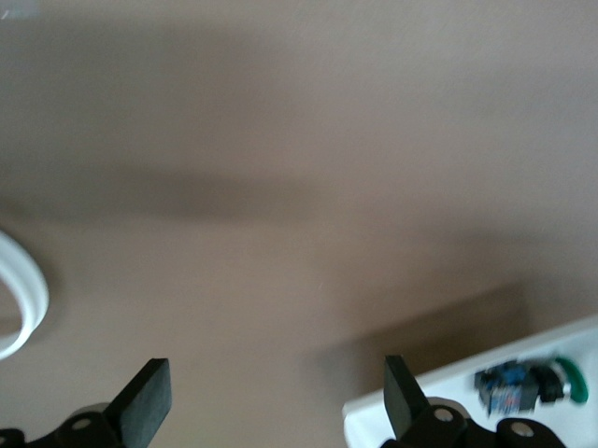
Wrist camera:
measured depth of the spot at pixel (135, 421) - 0.119 meters.
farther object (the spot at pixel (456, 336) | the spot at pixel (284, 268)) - The spot at pixel (456, 336).
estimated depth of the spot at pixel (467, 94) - 0.276 meters.
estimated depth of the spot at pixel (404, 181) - 0.308 meters.
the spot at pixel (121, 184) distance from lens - 0.292 meters.
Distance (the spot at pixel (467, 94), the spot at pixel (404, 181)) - 0.081 meters.
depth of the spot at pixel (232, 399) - 0.429 meters.
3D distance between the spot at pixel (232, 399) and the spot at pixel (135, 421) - 0.342 meters.
